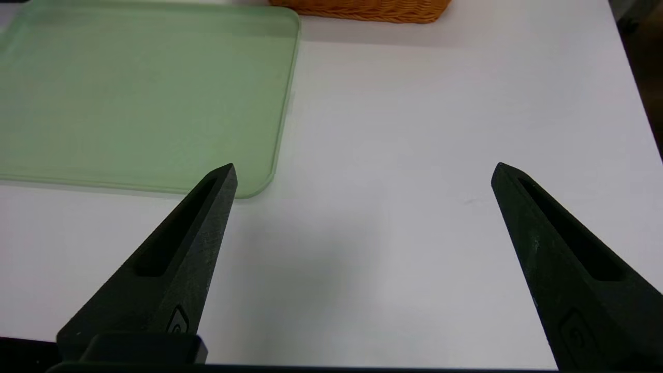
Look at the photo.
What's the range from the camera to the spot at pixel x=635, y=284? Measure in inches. 2.8 inches.
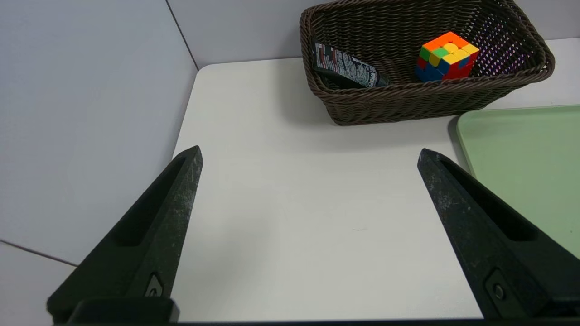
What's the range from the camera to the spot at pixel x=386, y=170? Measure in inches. 15.8 inches.
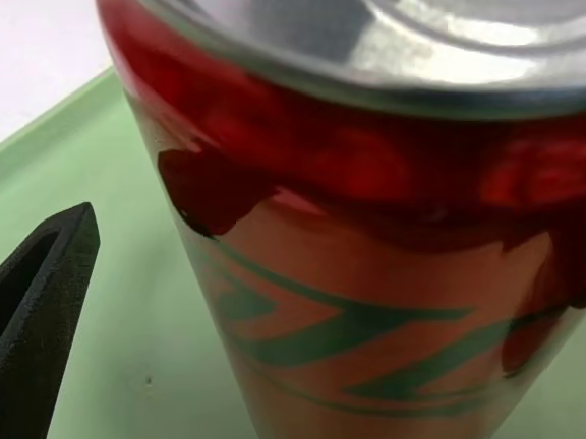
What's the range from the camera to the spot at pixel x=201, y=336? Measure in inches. 7.4 inches.
